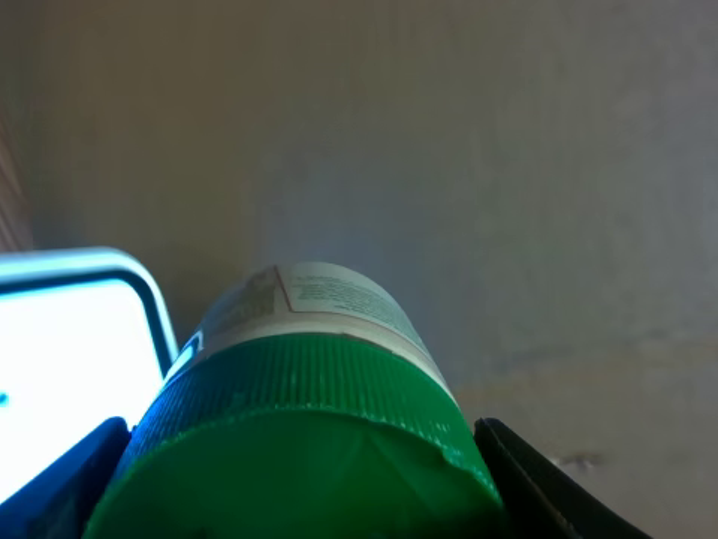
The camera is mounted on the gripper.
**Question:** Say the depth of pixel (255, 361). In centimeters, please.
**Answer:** 7.0 cm

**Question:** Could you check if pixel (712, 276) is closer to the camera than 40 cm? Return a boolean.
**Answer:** true

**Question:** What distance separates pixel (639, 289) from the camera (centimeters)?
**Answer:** 20.3 cm

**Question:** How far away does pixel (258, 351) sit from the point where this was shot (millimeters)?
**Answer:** 73 mm

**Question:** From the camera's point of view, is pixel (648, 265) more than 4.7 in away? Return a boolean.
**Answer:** true

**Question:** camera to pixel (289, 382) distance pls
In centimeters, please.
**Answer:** 6.5 cm

